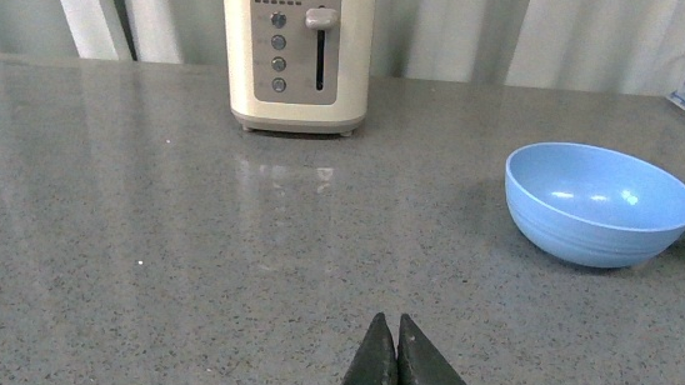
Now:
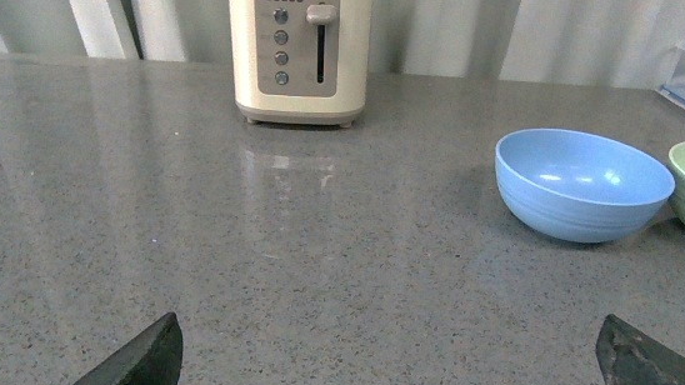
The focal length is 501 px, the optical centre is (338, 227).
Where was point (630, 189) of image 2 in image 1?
[650, 211]
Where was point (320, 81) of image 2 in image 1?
[319, 89]
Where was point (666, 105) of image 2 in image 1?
[678, 113]
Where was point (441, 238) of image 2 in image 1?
[447, 260]
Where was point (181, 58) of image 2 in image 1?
[176, 59]
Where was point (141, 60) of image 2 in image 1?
[135, 62]
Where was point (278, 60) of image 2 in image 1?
[275, 66]
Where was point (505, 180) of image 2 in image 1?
[516, 200]
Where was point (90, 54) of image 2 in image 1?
[82, 55]
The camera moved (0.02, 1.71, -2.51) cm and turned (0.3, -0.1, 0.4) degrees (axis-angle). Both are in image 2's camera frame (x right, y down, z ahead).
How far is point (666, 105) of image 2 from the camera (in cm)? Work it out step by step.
Same point in image 1: (678, 113)
Lens distortion: small
With the camera's turn undone = (678, 113) rotated by (-0.3, 0.1, -0.4) degrees = (678, 113)
Parallax in x = 678 - 666 = 12 px
Pixels from centre = 678 - 338 = 340 px
Depth = (focal length * move right - pixels from centre * move ahead) / parallax = (501 * 0.02 - 340 * (-2.51)) / 12 = (10.02 - (-853.4)) / 12 = 863.42 / 12 = 72.0 cm
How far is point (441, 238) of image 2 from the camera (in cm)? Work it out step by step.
Same point in image 1: (447, 260)
Lens distortion: small
With the camera's turn undone = (447, 260) rotated by (-0.3, 0.1, -0.4) degrees = (448, 262)
Parallax in y = 262 - 238 = 24 px
Pixels from centre = 262 - 227 = 35 px
Depth = (focal length * move down - pixels from centre * move ahead) / parallax = (501 * 1.71 - 35 * (-2.51)) / 24 = (856.71 - (-87.85)) / 24 = 944.56 / 24 = 39.4 cm
